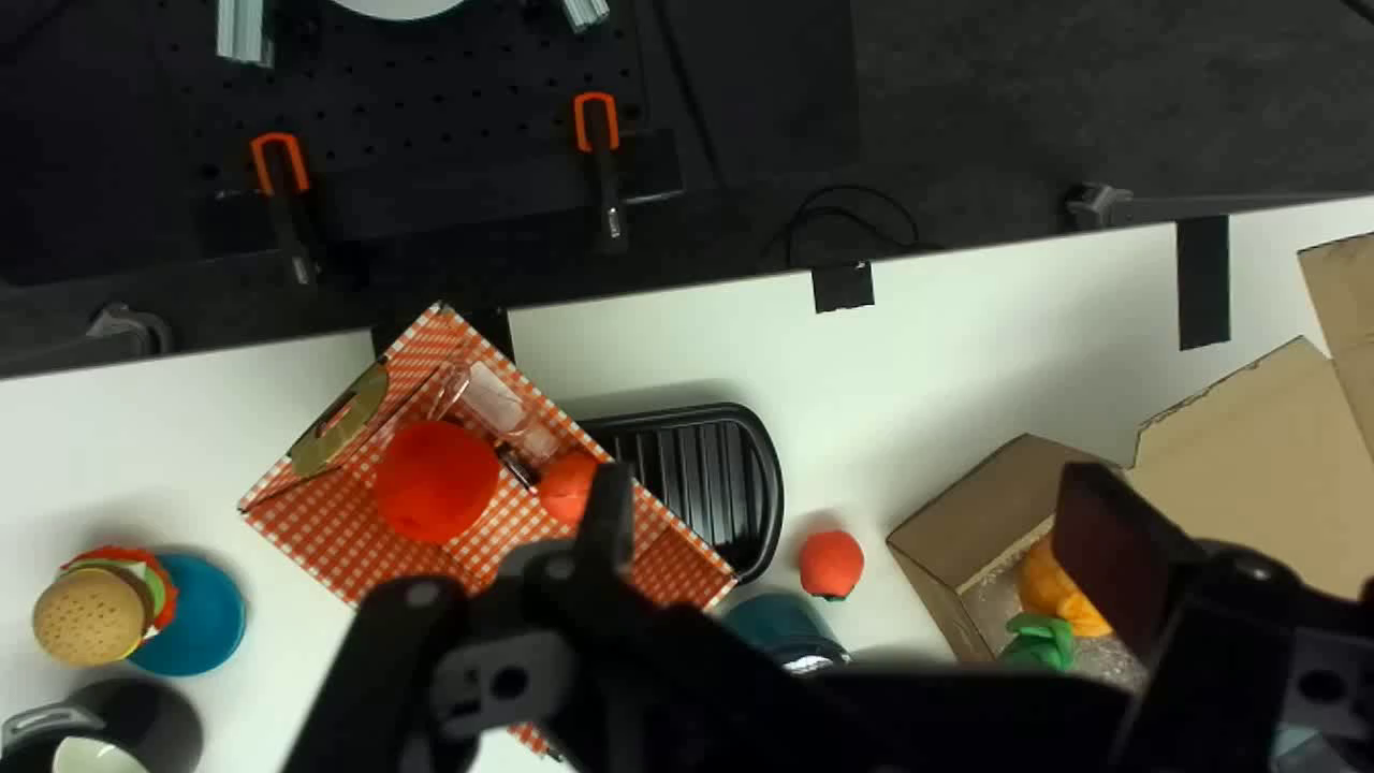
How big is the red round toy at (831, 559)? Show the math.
Actual size ≈ 5.4 cm
Edge pixels: (831, 530), (831, 599)
Size in pixels = 599 − 530 = 69 px
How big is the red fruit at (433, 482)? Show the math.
Actual size ≈ 7.8 cm
Edge pixels: (406, 535), (463, 427)
Size in pixels = √((463 − 406)² + (535 − 427)²) = 122 px
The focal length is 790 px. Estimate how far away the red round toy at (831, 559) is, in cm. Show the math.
Distance = focal length × actual size ÷ size in pixels = 790 × 5.4 ÷ 69 = 61.8 cm
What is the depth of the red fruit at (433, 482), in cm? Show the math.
Distance = focal length × actual size ÷ size in pixels = 790 × 7.8 ÷ 122 = 50.5 cm
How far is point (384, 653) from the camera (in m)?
0.097
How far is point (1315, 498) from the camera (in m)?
0.570
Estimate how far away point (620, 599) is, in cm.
10.7
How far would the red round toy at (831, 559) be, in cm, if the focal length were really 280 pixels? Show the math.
Distance = focal length × actual size ÷ size in pixels = 280 × 5.4 ÷ 69 = 21.9 cm
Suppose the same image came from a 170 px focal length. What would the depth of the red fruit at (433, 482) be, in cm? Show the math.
Distance = focal length × actual size ÷ size in pixels = 170 × 7.8 ÷ 122 = 10.9 cm
